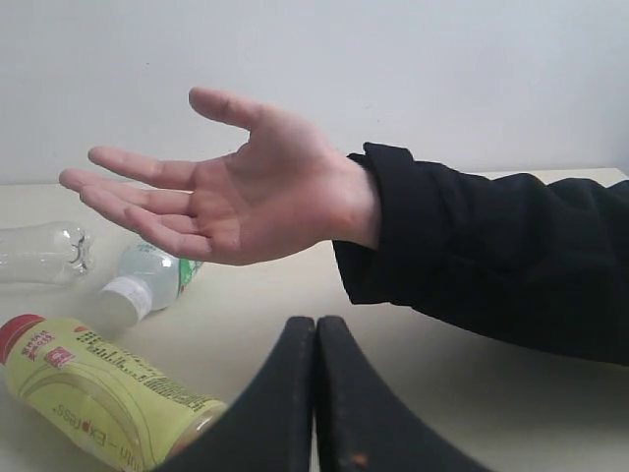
Vertical direction only, in the image: which way is the black sleeve @ (x=516, y=260) from the yellow bottle @ (x=121, y=410), up or down? Answer: Up.
Is the gripper horizontally offset to the right of the black sleeve @ (x=516, y=260)? (yes/no) Answer: No.
Would you say the gripper sits to the left of the yellow bottle @ (x=121, y=410)? (yes/no) Answer: No.
